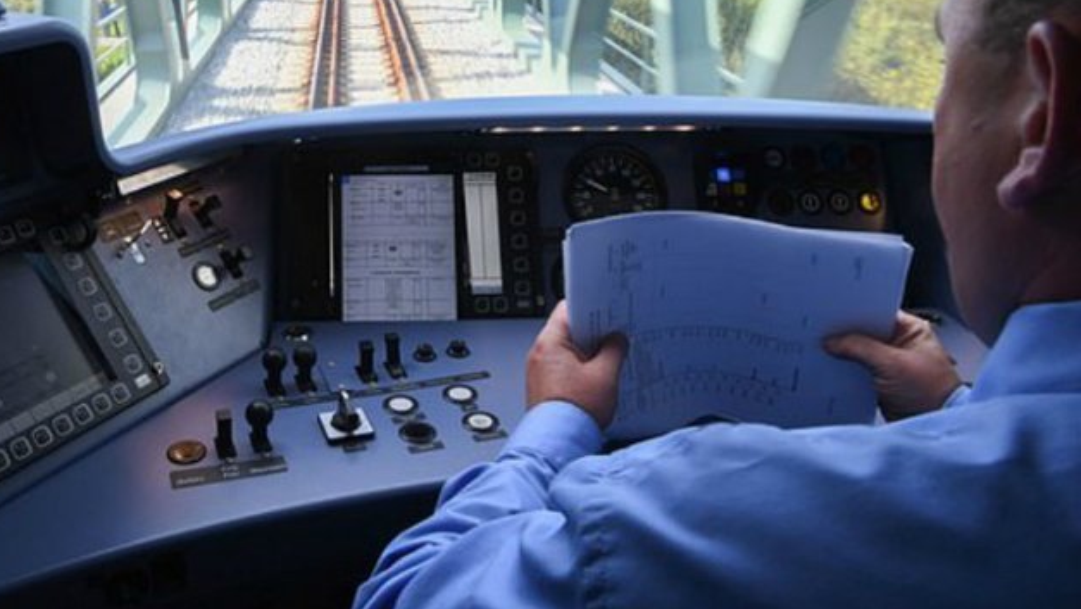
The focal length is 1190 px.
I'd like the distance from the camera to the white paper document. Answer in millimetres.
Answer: 1012 millimetres
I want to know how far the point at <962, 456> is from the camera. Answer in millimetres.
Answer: 576 millimetres
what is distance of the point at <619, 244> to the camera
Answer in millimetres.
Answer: 993 millimetres
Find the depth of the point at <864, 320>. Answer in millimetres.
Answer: 995 millimetres
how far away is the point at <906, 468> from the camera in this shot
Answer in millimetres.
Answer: 580 millimetres
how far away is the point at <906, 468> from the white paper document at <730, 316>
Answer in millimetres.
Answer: 433 millimetres
